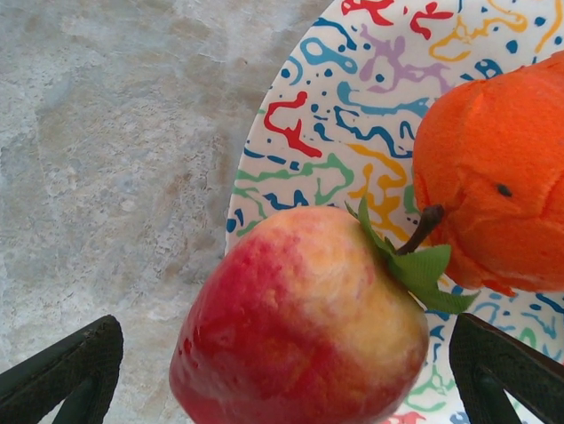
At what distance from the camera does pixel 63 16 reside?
0.144m

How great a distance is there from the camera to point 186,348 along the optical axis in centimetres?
9.1

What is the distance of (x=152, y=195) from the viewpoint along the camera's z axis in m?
0.138

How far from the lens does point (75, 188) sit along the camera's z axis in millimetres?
141

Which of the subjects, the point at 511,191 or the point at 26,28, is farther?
the point at 26,28

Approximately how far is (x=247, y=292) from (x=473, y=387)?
0.196ft

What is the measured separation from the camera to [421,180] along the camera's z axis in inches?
3.70

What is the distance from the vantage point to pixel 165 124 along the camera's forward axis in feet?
0.453

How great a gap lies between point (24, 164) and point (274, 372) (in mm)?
137

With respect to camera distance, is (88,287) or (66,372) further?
(88,287)

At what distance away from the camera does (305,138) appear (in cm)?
12.3

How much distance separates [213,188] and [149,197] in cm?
2.6

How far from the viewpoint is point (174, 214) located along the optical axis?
0.136 metres

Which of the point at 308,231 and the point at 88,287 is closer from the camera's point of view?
the point at 308,231

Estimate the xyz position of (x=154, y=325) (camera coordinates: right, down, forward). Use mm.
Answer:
(-50, 45, 136)

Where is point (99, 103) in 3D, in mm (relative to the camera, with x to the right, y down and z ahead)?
(-75, -44, 141)

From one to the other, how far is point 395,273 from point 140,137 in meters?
0.110

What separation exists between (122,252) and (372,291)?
0.103 metres

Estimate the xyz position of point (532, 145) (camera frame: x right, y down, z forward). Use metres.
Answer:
(0.048, -0.013, 0.066)

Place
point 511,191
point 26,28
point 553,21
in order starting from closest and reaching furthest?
point 511,191 < point 553,21 < point 26,28

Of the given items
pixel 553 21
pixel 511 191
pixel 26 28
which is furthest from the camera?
pixel 26 28

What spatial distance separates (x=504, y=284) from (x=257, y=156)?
0.268 ft

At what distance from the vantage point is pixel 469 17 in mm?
120
